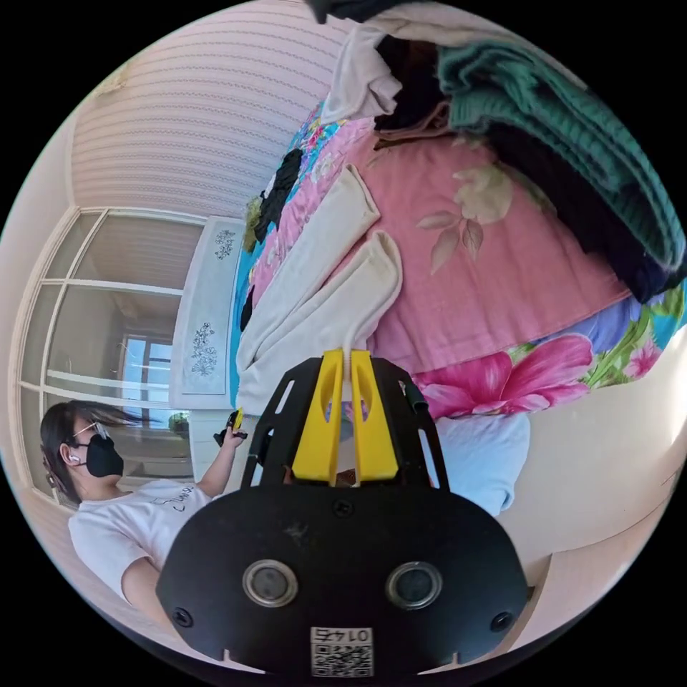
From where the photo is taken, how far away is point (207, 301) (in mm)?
1265

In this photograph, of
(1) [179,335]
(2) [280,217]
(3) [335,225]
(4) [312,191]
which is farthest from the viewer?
(1) [179,335]

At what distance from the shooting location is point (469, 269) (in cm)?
16.6

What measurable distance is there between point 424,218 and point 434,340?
0.148m

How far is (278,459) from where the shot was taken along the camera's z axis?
0.061 m

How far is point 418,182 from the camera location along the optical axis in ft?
0.667

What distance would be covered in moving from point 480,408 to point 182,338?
159.6cm

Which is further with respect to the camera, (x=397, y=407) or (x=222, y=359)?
(x=222, y=359)

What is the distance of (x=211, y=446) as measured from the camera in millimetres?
1145

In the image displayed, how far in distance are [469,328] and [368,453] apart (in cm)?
16.3

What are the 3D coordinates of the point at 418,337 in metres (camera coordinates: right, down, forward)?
(0.079, -0.016, 0.209)

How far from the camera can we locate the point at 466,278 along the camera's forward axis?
0.553 feet

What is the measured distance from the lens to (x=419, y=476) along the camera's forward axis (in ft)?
0.183

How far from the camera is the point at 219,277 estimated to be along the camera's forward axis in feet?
4.421

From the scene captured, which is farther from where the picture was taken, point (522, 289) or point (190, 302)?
point (190, 302)

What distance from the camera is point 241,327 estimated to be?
103.9cm

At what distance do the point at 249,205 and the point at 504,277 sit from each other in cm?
153.2

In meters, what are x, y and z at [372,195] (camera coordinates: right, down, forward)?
(0.044, -0.260, 0.274)

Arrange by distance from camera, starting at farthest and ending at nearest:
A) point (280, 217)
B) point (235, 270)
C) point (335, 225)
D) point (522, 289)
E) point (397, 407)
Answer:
point (235, 270) → point (280, 217) → point (335, 225) → point (522, 289) → point (397, 407)

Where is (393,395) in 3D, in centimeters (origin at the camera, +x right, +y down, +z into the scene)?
(2.1, 1.9, 8.7)

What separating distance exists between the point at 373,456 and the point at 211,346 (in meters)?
1.502

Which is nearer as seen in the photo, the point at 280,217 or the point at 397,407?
the point at 397,407

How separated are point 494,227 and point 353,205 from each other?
0.246 metres
